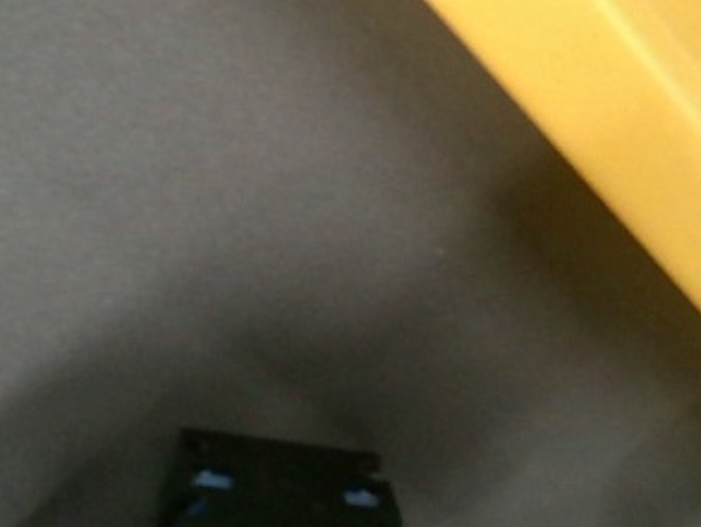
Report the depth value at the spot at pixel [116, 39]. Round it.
Around 12 cm.
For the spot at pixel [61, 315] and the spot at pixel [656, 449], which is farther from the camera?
The spot at pixel [656, 449].
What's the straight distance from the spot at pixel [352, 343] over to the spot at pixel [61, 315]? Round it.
Around 4 cm.
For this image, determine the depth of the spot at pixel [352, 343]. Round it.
Around 15 cm.
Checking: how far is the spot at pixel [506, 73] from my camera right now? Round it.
Around 11 cm.
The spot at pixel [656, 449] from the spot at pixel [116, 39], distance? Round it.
Around 11 cm.
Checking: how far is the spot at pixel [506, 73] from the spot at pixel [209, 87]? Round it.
Around 4 cm.
